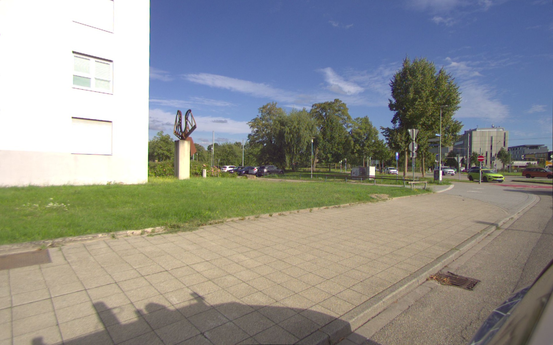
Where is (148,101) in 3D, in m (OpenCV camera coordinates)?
(-6.18, -3.26, 14.20)

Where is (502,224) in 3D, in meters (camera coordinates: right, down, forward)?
(6.20, 1.44, 7.72)

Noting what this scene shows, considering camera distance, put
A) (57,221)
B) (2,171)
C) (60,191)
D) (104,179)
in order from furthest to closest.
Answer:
1. (104,179)
2. (2,171)
3. (60,191)
4. (57,221)

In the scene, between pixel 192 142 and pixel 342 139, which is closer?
pixel 192 142

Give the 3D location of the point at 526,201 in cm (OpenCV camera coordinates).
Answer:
(1135, 140, 1279)

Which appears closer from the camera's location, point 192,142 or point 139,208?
point 139,208

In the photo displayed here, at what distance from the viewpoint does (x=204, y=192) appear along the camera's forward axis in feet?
37.4

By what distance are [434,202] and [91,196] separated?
1212 centimetres

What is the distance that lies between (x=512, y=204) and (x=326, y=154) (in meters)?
33.9

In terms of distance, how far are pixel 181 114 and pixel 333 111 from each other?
38907mm

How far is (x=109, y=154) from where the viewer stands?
13055 mm

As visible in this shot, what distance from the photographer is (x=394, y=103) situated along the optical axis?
97.4ft

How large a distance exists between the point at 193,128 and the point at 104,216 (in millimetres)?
11365

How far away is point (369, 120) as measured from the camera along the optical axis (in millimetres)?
58377

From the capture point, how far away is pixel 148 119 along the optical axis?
14.2 metres

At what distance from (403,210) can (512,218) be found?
10.1ft

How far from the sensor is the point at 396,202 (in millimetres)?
11132

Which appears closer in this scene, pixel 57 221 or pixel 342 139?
pixel 57 221

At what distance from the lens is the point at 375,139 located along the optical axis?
55294 mm

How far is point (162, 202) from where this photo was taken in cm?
826

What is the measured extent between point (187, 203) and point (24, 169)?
7.94 m

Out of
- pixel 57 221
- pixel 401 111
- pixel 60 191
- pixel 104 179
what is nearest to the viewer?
pixel 57 221

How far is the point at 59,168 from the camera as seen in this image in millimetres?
11838
